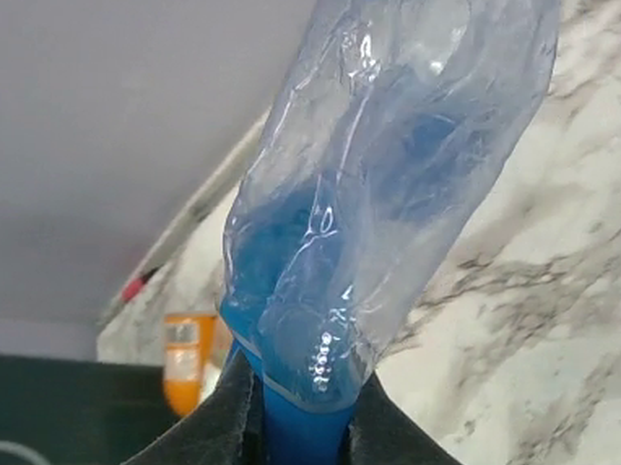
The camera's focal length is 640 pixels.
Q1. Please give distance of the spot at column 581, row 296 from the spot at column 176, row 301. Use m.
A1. 0.495 metres

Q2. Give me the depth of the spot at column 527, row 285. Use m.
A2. 0.332 metres

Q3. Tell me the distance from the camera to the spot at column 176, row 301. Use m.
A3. 0.710 metres

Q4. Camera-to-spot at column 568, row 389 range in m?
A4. 0.303 metres

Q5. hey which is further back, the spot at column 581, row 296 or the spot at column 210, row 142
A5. the spot at column 210, row 142

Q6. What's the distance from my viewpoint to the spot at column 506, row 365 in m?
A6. 0.335 metres

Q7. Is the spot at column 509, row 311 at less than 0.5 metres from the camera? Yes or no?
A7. yes

